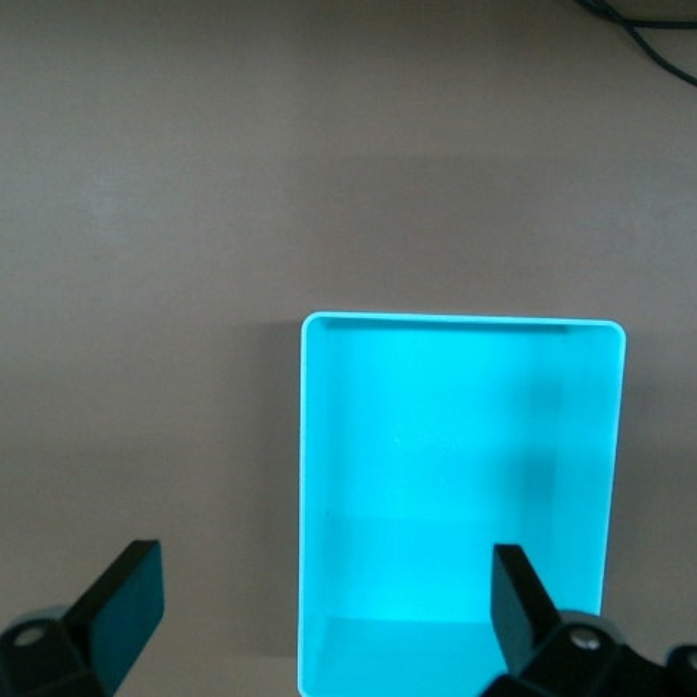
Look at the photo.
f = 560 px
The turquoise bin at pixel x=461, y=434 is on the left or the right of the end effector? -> right
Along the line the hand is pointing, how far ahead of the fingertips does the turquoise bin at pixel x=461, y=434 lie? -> approximately 0.357 metres
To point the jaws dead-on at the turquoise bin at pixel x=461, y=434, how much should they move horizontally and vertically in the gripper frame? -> right 0.100 metres, down 0.061 metres
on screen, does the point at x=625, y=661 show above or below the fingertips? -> below
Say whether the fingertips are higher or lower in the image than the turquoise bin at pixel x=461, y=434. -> lower
